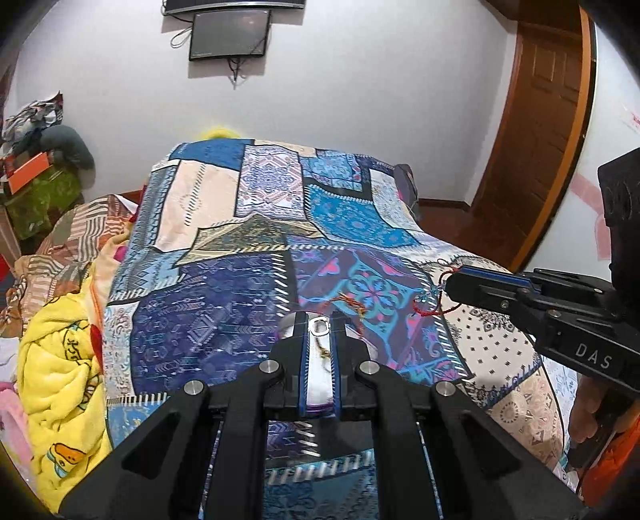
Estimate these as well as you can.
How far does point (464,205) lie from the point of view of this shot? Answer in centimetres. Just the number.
203.8
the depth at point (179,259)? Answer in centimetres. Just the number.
32.0
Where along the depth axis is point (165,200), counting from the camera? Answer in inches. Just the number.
17.5
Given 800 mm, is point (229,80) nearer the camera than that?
no
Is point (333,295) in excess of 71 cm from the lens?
no
